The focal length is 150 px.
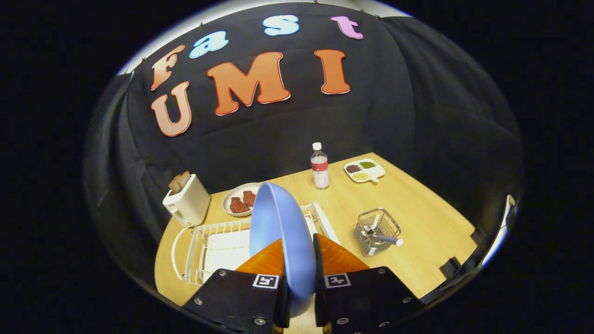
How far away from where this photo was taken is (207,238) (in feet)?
1.261

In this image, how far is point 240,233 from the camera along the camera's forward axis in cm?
40.2

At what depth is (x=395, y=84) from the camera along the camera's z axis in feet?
1.848

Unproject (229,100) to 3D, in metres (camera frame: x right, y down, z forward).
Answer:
(-0.307, -0.357, 0.525)

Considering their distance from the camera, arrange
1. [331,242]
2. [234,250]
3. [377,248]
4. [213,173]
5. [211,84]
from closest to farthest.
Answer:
[331,242]
[377,248]
[234,250]
[211,84]
[213,173]

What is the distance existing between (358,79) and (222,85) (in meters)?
0.621

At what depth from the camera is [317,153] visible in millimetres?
482

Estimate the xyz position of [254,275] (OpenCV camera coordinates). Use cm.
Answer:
(-2.6, 6.6, 6.3)

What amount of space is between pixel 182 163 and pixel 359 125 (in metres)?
0.955

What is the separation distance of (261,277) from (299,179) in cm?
60.1

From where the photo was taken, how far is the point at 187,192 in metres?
0.409

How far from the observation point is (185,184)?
43.4 centimetres

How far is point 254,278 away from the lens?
0.061 metres

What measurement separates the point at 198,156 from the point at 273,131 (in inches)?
16.19

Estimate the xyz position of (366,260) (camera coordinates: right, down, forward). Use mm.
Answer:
(145, 224, 263)

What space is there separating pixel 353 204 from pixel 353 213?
43 mm

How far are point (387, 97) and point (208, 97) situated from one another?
2.889 ft

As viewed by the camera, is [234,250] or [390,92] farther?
[390,92]

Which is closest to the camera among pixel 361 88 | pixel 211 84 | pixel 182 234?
pixel 182 234

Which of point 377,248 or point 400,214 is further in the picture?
point 400,214

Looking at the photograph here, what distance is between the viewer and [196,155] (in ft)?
2.055

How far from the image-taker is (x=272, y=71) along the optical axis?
0.488m

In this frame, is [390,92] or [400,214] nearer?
[400,214]
